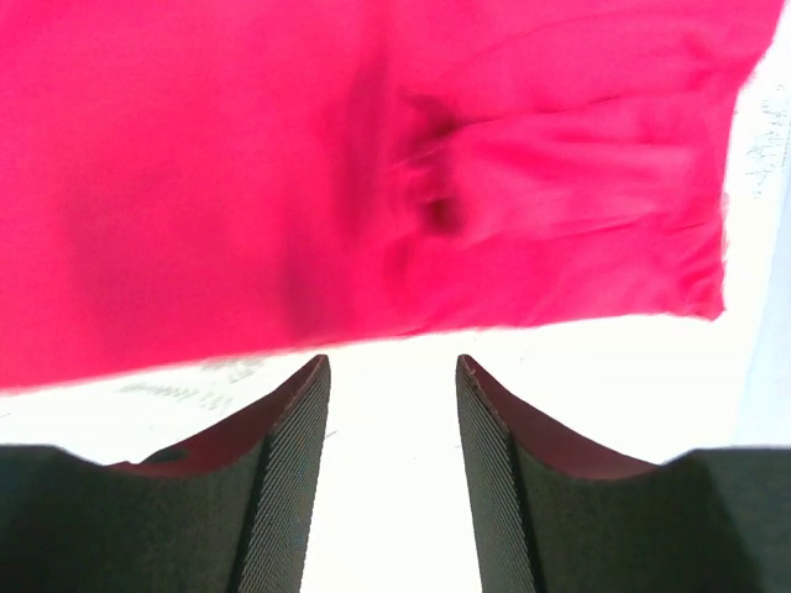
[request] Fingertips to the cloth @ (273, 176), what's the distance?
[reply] 11.1 cm.
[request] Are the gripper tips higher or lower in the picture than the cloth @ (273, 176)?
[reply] Lower.
